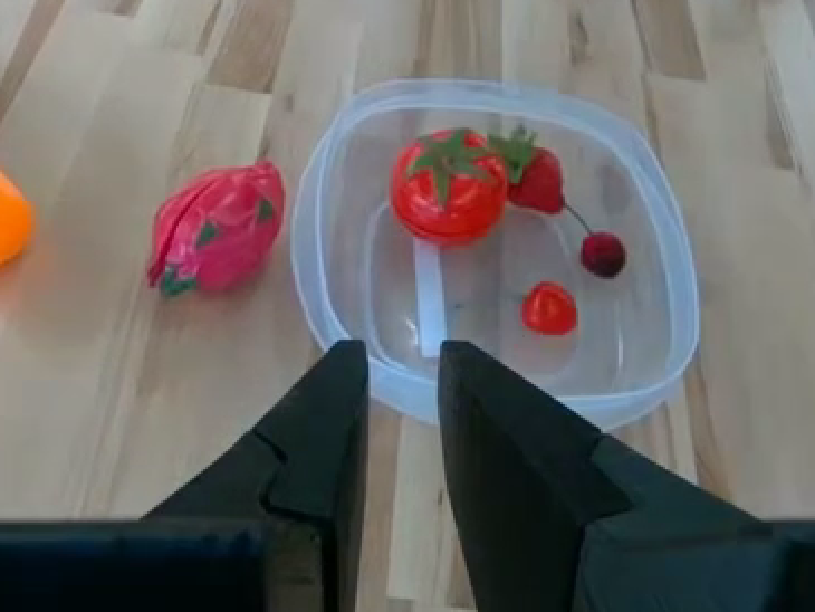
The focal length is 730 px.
Which edge of the image, right or left, should be trimmed inward to remove the red tomato @ (445, 186) while keeping the cherry @ (603, 255)? -> left
If a box is put right beside the red tomato @ (445, 186) on its left-hand side in the picture, is it horizontally closer to the cherry @ (603, 255) than the red tomato @ (445, 186) is? -> no
